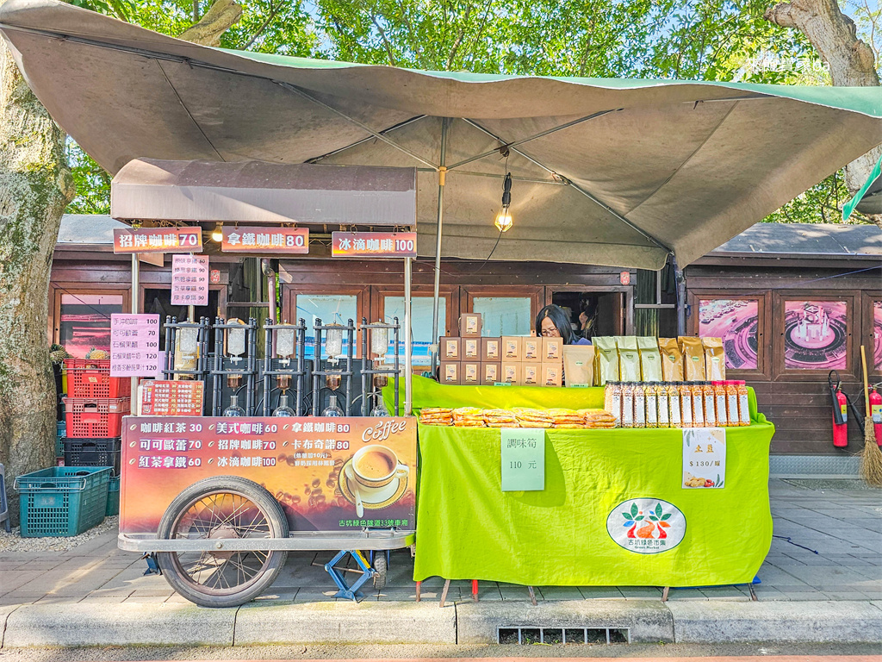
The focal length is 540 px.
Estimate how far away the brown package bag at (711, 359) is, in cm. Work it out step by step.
Endpoints: (711, 337), (717, 380)
Real size: about 39.4 cm
Size in pixels = sqrt((717 - 711)^2 + (380 - 337)^2) = 43 px
Depth = focal length * real size / size in pixels = 540 * 39.4 / 43 = 494.8 cm
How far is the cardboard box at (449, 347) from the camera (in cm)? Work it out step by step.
Endpoints: (449, 336), (449, 361)
Real size: about 22.1 cm
Size in pixels = 361 - 336 = 25 px
Depth = focal length * real size / size in pixels = 540 * 22.1 / 25 = 477.4 cm
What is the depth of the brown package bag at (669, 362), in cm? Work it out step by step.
Endpoints: (669, 338), (674, 381)
Real size: about 39.4 cm
Size in pixels = sqrt((674 - 669)^2 + (381 - 338)^2) = 43 px
Depth = focal length * real size / size in pixels = 540 * 39.4 / 43 = 494.8 cm
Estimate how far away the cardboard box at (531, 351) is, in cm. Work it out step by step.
Endpoints: (531, 336), (531, 361)
Real size: about 21.8 cm
Size in pixels = 361 - 336 = 25 px
Depth = focal length * real size / size in pixels = 540 * 21.8 / 25 = 470.9 cm
